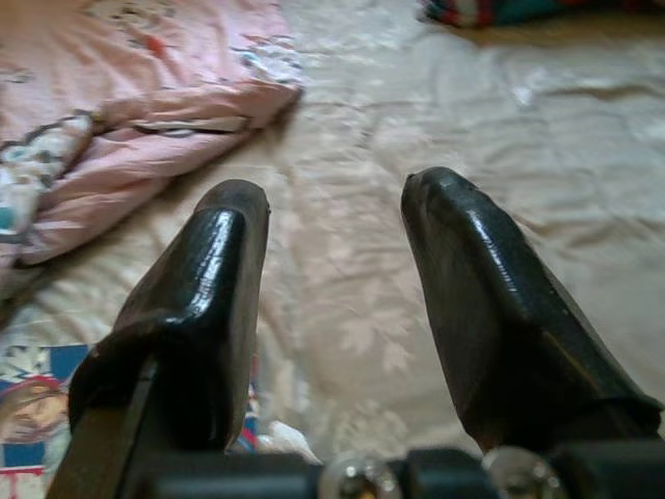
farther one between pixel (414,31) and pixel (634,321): pixel (414,31)
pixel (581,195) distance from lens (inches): 15.1
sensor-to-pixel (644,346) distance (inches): 11.0
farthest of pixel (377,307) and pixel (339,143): pixel (339,143)
